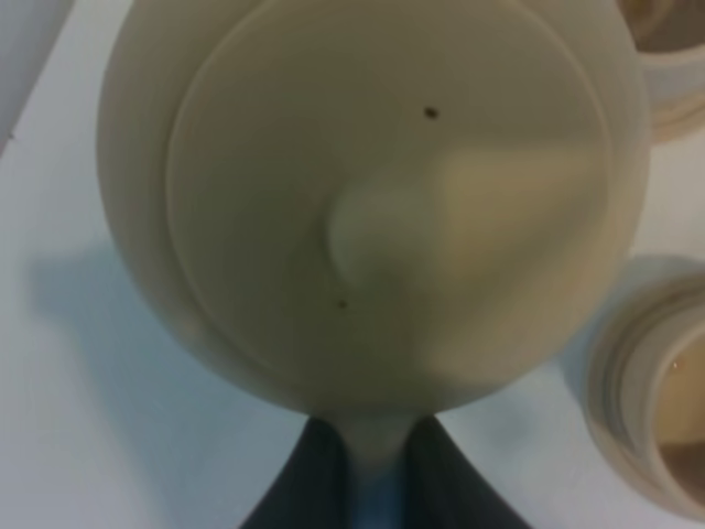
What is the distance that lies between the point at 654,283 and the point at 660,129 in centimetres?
4.8

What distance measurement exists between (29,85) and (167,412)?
142mm

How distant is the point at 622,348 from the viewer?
21.4cm

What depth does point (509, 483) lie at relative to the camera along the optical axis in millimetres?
227

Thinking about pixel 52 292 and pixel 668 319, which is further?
pixel 52 292

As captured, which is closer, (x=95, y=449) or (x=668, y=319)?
(x=668, y=319)

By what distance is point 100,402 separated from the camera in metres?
0.27

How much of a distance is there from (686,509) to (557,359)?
0.06 meters

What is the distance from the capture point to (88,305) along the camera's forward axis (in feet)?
0.88

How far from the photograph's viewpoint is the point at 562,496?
0.22 m

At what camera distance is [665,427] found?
200 mm

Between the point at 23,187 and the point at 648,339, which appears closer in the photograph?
the point at 648,339

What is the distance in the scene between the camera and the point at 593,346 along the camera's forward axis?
0.22 m

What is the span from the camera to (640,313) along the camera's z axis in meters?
0.21

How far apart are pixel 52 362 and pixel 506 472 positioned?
18.1 cm

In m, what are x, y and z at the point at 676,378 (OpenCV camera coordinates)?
(0.097, 0.035, 0.202)

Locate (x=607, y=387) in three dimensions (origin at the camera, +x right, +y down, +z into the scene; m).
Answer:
(0.082, 0.040, 0.217)

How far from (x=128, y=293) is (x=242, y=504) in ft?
0.30

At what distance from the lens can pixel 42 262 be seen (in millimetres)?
273

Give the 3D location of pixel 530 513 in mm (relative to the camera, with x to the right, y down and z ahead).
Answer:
(59, 83, 225)
